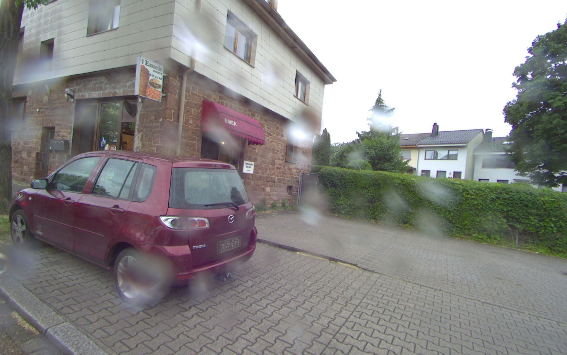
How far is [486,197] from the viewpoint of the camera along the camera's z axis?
10.5 m

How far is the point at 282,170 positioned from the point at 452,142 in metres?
32.4

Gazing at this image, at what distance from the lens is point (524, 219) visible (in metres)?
9.97

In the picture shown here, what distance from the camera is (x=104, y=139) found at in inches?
363

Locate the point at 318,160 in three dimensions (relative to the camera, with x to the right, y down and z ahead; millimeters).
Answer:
(4626, -3262, 39831)

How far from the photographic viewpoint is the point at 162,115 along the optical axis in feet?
24.6

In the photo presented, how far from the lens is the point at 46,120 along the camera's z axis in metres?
10.5

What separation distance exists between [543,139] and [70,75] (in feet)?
97.3

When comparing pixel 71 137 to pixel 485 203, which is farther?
pixel 485 203

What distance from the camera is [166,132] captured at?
294 inches

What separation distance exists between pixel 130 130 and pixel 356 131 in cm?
2159

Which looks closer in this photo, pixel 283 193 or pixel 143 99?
pixel 143 99

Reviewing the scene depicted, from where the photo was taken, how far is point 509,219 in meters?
10.3

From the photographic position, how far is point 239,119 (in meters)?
8.88

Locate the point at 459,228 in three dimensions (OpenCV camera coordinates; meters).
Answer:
(6.46, 1.53, 10.81)

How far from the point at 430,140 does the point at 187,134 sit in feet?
129

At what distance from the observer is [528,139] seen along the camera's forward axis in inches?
936

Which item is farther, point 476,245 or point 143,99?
point 476,245

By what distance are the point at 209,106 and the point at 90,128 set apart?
14.1 ft

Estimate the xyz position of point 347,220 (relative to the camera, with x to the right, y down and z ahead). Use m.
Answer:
(2.53, 1.37, 11.74)

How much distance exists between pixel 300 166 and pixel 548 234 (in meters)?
9.61

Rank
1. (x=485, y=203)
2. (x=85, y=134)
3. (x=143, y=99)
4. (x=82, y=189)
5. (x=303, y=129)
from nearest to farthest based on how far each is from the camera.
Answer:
(x=82, y=189) < (x=143, y=99) < (x=85, y=134) < (x=485, y=203) < (x=303, y=129)

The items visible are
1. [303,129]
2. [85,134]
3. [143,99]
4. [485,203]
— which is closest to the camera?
[143,99]
